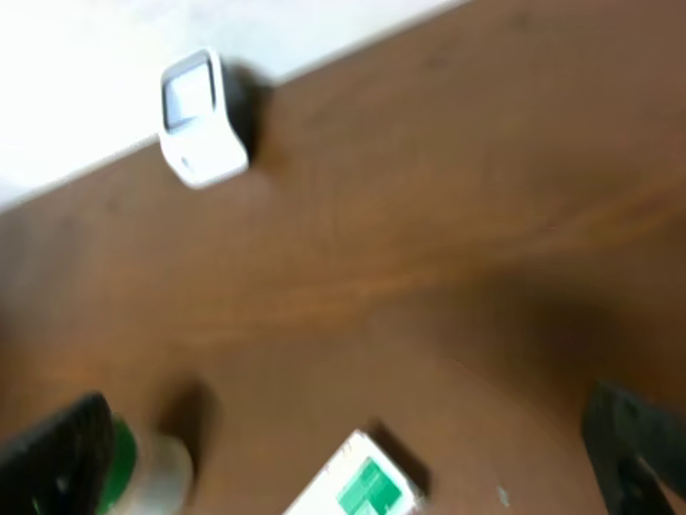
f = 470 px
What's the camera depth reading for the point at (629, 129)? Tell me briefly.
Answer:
Depth: 0.332 metres.
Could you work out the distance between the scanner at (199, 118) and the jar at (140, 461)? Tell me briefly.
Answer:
Estimated: 0.329 metres.
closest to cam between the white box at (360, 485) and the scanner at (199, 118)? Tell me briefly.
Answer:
Should be the white box.
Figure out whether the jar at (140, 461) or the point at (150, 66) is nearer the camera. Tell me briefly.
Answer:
Closer: the jar at (140, 461)
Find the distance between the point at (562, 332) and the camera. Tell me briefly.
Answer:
Approximately 0.282 metres.
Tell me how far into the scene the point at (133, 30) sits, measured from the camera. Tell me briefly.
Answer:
The camera is 0.511 metres from the point at (133, 30).
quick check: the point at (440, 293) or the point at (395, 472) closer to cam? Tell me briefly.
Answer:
The point at (395, 472), I think.
